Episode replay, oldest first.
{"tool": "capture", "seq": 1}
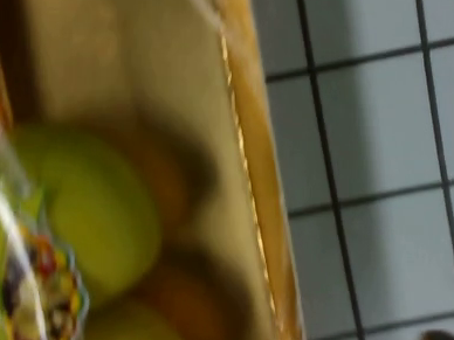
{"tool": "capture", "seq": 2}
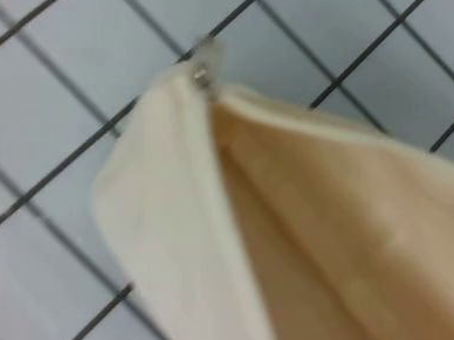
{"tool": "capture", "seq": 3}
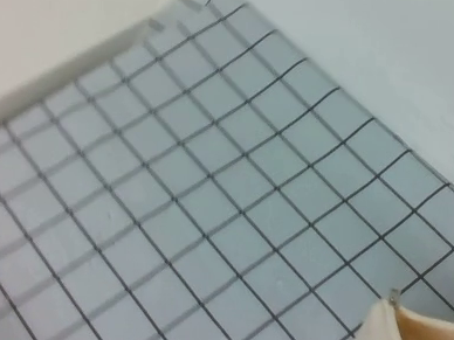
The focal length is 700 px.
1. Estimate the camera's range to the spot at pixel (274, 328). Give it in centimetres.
Approximately 54.7 cm.
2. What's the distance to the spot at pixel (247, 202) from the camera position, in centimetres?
The spot at pixel (247, 202) sits about 60.5 cm away.
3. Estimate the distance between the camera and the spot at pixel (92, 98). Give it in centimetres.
That's 66.6 cm.
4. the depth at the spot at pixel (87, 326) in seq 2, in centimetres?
27.6 cm or so.
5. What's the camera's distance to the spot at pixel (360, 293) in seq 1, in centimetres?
Looks like 27.9 cm.
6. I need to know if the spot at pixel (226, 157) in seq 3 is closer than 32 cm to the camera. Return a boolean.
False
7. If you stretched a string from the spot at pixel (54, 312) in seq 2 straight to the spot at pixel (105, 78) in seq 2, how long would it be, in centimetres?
My estimate is 9.7 cm.
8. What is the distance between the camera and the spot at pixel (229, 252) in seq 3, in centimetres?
Estimated at 58.1 cm.
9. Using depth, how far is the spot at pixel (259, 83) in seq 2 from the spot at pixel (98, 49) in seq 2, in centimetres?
Estimated: 6.9 cm.
